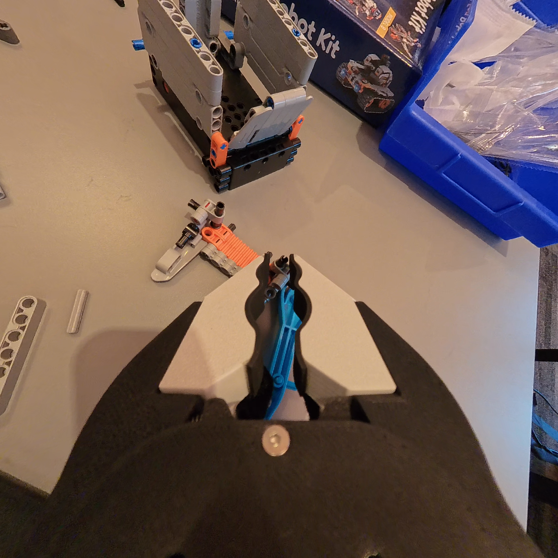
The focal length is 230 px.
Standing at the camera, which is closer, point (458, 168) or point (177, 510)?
point (177, 510)

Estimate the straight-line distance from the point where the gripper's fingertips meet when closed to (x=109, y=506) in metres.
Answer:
0.128

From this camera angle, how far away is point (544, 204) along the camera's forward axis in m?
0.249

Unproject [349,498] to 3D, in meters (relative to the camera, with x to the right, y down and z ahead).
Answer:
(0.013, 0.039, 0.042)

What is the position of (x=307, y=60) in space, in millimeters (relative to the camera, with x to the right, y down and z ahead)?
(17, -130, 139)

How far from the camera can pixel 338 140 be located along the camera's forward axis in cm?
23.2

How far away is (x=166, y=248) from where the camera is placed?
0.152 m

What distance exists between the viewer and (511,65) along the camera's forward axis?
22.1 centimetres

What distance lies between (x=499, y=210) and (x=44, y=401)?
0.371 meters

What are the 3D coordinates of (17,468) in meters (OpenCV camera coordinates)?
(-0.117, 0.085, 0.105)

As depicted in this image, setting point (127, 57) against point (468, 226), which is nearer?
point (127, 57)

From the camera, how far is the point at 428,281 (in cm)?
21.8

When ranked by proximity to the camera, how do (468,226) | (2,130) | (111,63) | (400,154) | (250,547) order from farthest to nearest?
(468,226), (400,154), (111,63), (2,130), (250,547)

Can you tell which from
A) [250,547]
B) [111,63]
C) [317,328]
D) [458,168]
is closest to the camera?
[250,547]

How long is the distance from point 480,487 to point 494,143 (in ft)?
1.051

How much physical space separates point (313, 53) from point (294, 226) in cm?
10.5

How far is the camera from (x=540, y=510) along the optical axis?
1.049 metres

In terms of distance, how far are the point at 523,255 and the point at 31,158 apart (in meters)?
0.462

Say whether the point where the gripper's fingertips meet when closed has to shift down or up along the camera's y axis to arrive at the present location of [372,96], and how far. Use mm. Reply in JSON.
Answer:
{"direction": "up", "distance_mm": 164}

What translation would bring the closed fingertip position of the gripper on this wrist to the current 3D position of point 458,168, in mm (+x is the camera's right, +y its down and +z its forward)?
(163, -86, 61)

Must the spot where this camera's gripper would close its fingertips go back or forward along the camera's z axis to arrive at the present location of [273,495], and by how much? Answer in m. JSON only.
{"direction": "back", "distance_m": 0.110}

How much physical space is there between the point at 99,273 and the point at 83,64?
0.521ft

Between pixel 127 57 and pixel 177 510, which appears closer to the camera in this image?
pixel 177 510

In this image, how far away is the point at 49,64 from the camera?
0.526ft

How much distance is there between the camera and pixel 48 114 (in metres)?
0.151

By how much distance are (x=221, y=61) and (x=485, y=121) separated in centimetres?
26.0

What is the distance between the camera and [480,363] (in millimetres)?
209
